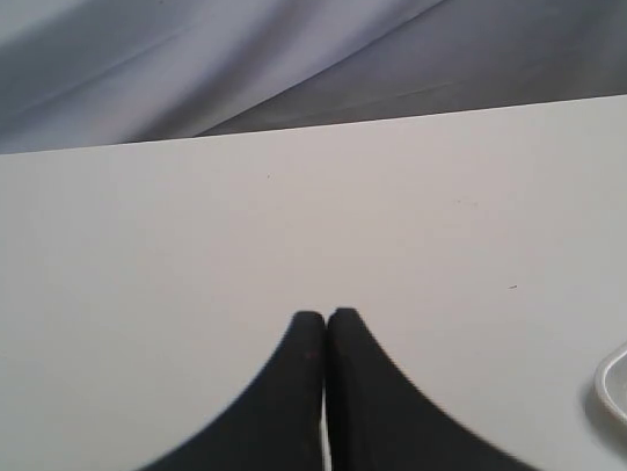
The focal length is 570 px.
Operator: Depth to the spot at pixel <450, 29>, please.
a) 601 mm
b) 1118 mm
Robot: b
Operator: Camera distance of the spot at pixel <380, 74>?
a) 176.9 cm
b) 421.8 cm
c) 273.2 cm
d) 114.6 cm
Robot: d
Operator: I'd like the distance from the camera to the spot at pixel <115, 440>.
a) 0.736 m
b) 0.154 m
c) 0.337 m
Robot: c
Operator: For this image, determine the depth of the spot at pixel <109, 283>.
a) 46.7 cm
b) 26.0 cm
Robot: a
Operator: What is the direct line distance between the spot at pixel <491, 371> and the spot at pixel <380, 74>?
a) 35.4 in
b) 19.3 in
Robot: a
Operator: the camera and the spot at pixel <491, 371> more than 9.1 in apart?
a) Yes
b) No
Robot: a
